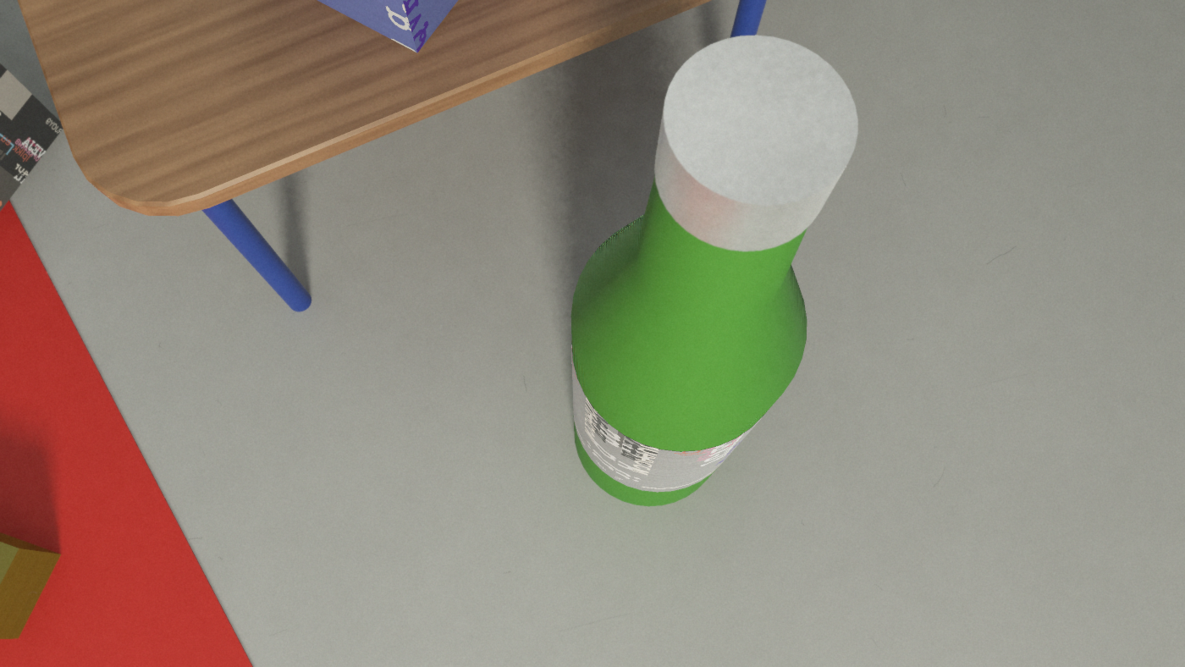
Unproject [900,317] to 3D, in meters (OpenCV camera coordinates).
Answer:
(0.130, -0.007, 0.372)

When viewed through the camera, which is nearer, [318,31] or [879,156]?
[318,31]

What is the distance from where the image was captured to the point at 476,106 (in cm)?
40.1

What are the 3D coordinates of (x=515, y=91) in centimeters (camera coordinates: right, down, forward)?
(-3.5, -11.1, 40.4)

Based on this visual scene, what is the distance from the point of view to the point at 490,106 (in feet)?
1.317

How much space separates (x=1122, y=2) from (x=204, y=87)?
41.3 centimetres

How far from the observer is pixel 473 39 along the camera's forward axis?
264mm

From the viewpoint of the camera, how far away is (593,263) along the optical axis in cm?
21.9

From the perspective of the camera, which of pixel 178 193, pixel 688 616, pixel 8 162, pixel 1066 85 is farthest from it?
pixel 1066 85

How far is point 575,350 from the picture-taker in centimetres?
22.3

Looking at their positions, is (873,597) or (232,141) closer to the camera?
(232,141)

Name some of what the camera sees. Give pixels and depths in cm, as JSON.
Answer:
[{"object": "bottle", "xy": [707, 270], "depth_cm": 15.8}]

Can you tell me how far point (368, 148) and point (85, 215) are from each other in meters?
0.124

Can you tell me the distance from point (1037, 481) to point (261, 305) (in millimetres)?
324

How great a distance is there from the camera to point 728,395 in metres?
0.204

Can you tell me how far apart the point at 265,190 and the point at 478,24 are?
16.5cm

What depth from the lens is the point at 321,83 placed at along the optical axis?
0.849ft

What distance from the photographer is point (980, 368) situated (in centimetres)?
36.6
